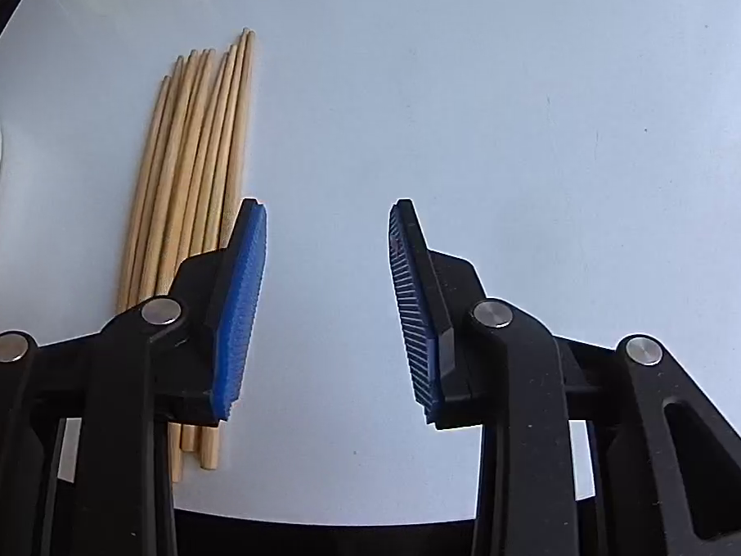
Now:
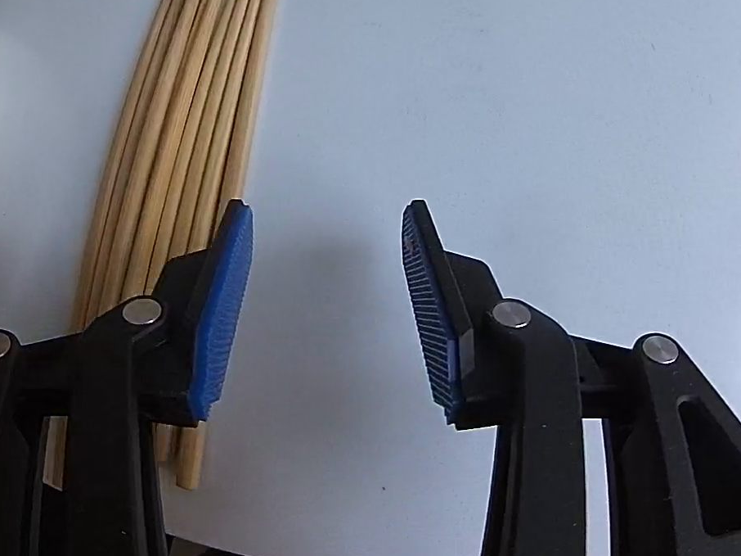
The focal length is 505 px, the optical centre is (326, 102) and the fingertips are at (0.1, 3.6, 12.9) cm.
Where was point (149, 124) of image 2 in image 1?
[158, 203]
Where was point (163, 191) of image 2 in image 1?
[172, 261]
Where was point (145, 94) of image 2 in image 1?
[153, 178]
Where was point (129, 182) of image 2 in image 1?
[146, 254]
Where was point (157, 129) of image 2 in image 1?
[165, 208]
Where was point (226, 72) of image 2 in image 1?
[215, 157]
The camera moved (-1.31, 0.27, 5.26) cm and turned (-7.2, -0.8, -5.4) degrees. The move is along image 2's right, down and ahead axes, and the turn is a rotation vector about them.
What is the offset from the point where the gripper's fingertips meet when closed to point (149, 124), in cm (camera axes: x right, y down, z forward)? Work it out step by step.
In image 1: (158, 203)
Lens distortion: too large to triangulate
Depth ≈ 18.6 cm
Right of the camera ≈ -6.8 cm
Down from the camera ≈ 0.8 cm
Offset = (right, down, depth) - fingertips = (-6.8, 0.8, 18.6) - (0.1, 3.6, 12.9) = (-6.9, -2.8, 5.7) cm
Between the fingers? no
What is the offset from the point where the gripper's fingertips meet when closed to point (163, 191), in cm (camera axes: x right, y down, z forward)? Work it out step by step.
In image 1: (172, 261)
Lens distortion: too large to triangulate
Depth ≈ 17.0 cm
Right of the camera ≈ -5.8 cm
Down from the camera ≈ 3.1 cm
Offset = (right, down, depth) - fingertips = (-5.8, 3.1, 17.0) - (0.1, 3.6, 12.9) = (-5.9, -0.5, 4.1) cm
Between the fingers? no
